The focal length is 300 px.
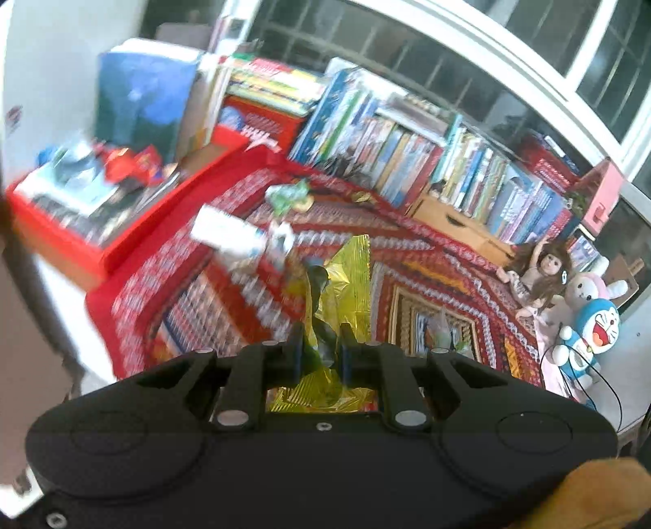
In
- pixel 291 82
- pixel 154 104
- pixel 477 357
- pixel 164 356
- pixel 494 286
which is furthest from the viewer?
pixel 494 286

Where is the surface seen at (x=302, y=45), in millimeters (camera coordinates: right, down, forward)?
(-75, -739, 875)

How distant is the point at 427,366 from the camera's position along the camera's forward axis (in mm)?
90

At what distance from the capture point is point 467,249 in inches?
33.37

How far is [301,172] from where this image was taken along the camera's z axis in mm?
758

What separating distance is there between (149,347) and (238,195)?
0.346 m

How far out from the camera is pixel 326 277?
0.493 ft

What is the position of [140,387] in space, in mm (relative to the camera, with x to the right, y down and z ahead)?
(-48, 34, 63)

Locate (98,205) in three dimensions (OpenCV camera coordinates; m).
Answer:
(-0.350, -0.079, 0.370)

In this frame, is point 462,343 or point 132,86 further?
point 462,343

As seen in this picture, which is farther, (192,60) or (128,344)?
(192,60)

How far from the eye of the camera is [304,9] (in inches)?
30.97

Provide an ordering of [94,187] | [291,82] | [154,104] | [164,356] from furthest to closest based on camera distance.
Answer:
[291,82] → [154,104] → [94,187] → [164,356]

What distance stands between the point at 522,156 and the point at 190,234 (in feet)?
3.109

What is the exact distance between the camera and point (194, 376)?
0.244ft

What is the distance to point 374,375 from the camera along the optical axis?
0.094m

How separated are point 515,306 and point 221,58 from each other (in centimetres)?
108.2

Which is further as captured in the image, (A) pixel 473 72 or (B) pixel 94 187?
(A) pixel 473 72

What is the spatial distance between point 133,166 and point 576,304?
1188 millimetres

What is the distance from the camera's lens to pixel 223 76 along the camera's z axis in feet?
1.985

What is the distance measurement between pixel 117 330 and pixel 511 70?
1158 millimetres

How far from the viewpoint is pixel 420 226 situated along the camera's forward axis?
830 mm

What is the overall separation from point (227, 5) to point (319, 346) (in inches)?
40.88
